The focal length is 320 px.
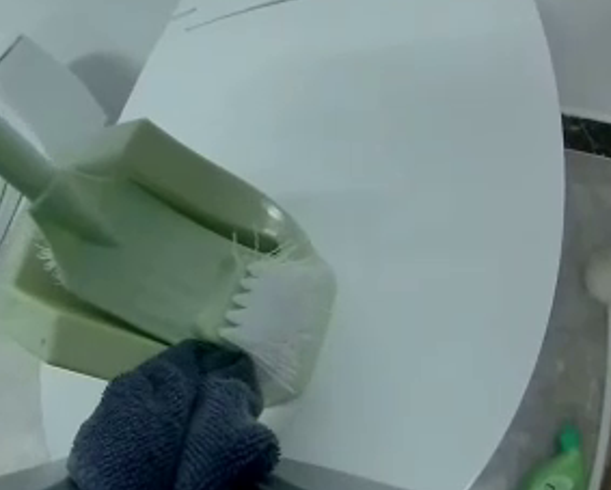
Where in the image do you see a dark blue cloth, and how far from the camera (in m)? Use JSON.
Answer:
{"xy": [175, 469], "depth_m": 0.067}

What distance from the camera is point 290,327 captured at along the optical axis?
0.438 ft

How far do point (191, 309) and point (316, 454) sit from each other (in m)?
0.096

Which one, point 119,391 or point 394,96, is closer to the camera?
point 119,391

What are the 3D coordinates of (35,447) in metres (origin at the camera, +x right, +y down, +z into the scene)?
(-0.823, 0.669, 0.677)

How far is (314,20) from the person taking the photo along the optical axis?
0.284 m

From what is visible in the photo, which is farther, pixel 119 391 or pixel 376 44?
pixel 376 44

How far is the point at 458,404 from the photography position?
142 mm

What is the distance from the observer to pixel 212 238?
134 mm

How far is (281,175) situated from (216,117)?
9.9 cm

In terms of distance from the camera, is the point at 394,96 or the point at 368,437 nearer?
the point at 368,437

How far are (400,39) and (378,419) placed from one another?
0.825ft

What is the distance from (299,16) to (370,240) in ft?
0.791

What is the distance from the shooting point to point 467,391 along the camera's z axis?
143mm

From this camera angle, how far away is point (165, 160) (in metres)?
0.115

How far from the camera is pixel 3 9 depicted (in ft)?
1.854

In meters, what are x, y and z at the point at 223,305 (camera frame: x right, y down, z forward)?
(-0.030, 0.023, 0.121)

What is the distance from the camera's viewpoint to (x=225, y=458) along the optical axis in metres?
0.071
